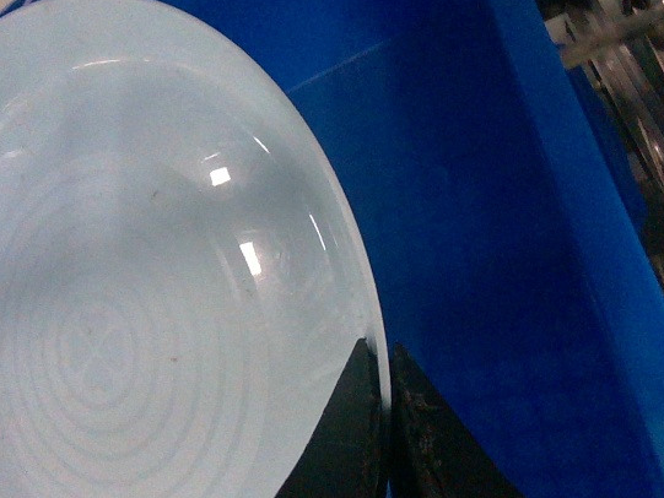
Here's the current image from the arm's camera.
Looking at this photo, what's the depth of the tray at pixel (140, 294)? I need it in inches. ~5.1 in
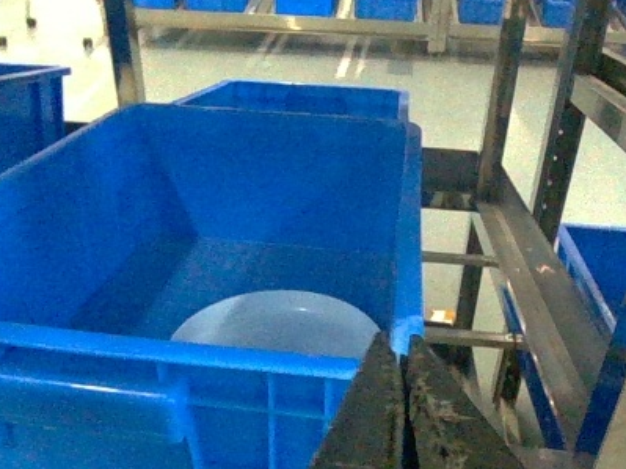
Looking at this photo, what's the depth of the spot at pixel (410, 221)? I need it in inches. ~16.8 in
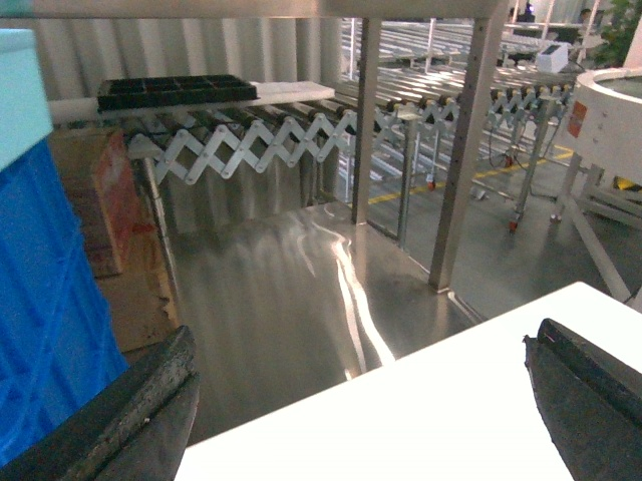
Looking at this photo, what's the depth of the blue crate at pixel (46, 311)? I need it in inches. ~15.4 in
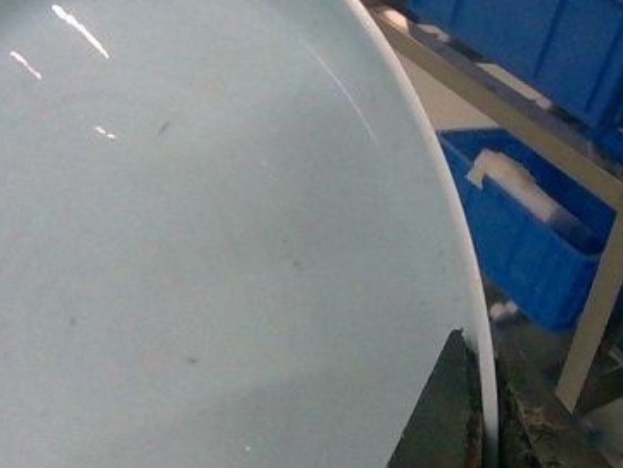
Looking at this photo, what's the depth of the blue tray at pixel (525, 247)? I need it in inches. ~44.5 in
